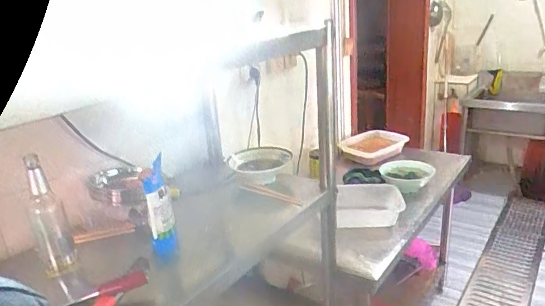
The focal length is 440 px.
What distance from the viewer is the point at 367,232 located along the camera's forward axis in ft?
4.976

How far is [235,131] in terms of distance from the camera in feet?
3.958

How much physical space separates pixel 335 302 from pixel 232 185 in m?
0.558

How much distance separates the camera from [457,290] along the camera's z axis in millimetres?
2409

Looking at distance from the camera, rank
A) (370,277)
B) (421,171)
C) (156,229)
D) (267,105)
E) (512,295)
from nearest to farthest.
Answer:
(156,229)
(267,105)
(370,277)
(421,171)
(512,295)

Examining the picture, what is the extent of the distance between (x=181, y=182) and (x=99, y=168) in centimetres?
43.4

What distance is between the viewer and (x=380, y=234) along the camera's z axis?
4.953 ft

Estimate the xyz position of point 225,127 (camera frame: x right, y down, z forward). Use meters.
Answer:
(-0.132, -0.072, 1.242)

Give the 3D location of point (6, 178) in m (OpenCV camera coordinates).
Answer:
(-0.501, 0.049, 0.828)

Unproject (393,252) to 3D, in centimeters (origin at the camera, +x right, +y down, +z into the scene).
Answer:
(40.2, 33.2, 145.5)

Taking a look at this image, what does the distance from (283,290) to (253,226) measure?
292 millimetres

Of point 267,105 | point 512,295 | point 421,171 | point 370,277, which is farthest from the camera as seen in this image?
point 512,295

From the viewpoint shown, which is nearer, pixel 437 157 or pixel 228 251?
pixel 228 251

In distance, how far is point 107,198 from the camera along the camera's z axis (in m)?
1.061

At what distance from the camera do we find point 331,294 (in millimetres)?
1495

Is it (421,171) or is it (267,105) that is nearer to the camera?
(267,105)

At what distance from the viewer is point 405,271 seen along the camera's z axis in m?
2.104

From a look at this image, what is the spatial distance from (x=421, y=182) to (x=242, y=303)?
864mm

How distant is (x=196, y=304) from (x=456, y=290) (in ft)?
5.151

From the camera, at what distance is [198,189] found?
146.3 cm

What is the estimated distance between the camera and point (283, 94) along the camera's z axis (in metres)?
0.945

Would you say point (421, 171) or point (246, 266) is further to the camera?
point (421, 171)

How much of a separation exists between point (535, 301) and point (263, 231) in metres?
1.916
